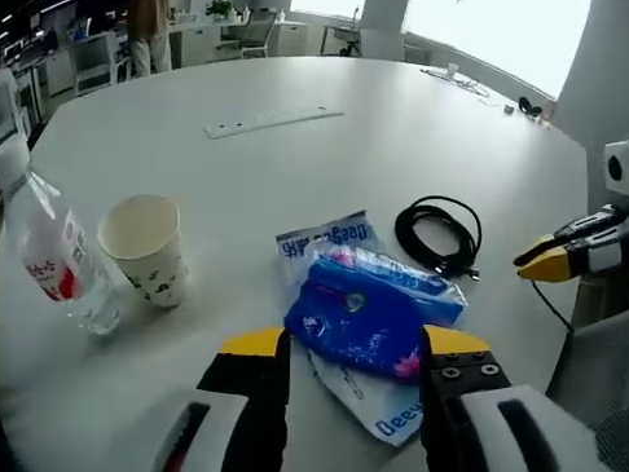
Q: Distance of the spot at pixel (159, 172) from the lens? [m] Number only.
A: 0.343
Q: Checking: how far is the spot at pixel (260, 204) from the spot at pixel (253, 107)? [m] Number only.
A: 0.316
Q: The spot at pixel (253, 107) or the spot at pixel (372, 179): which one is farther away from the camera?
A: spot at pixel (253, 107)
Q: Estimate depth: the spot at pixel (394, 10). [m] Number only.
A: 2.087
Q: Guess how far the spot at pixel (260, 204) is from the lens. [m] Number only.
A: 0.321
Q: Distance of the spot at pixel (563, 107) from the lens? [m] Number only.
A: 1.301
